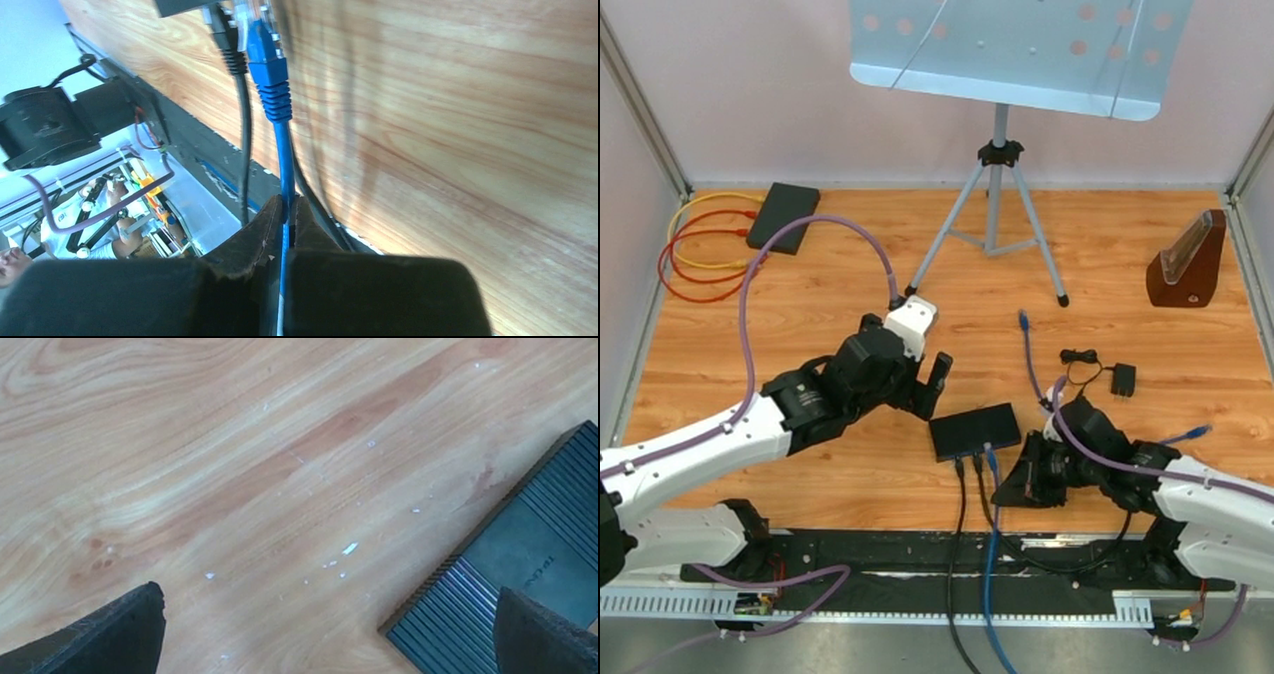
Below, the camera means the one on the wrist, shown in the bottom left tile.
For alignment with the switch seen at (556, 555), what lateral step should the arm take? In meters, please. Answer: 0.10 meters right
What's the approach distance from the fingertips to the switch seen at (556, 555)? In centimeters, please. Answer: approximately 8 centimeters
